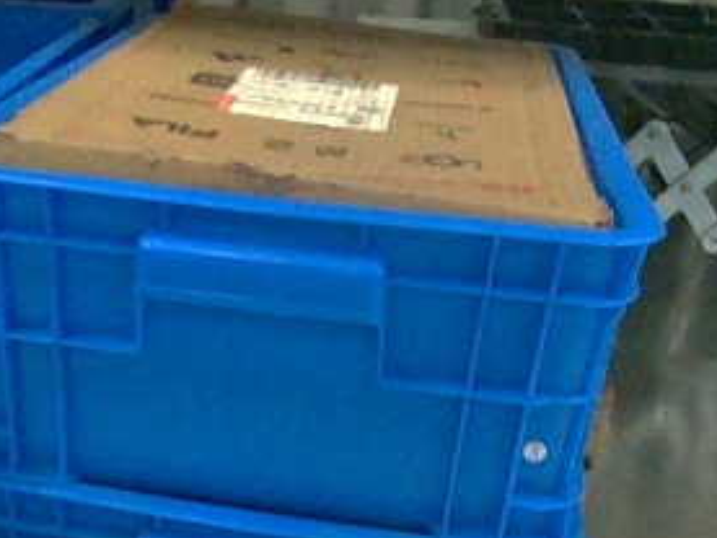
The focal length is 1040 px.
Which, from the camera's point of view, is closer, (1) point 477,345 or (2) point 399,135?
(1) point 477,345

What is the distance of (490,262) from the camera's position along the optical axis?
44.0 cm

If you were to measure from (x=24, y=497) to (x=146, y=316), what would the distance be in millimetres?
125

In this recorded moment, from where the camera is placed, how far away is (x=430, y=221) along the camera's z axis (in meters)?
0.438

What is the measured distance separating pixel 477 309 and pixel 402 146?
149 millimetres

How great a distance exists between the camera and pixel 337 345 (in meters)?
0.462

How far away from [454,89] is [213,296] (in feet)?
1.002

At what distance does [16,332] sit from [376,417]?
17.2 centimetres

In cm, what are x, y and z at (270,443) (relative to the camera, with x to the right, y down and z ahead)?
(-4.2, 8.3, 48.6)

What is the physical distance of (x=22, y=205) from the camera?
447 millimetres

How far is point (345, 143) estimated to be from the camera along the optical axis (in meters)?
0.571

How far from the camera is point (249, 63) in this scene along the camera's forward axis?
0.708m

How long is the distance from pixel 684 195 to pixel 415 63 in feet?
1.756

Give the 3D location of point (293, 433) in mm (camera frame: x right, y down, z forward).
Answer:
(-30, 78, 483)

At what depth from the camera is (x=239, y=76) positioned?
0.680 meters

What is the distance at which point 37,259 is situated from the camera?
1.497 ft

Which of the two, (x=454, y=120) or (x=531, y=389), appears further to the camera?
(x=454, y=120)

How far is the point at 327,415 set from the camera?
0.478m

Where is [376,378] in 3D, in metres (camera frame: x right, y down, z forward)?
(0.008, 0.050, 0.469)

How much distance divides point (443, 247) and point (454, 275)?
0.044 feet
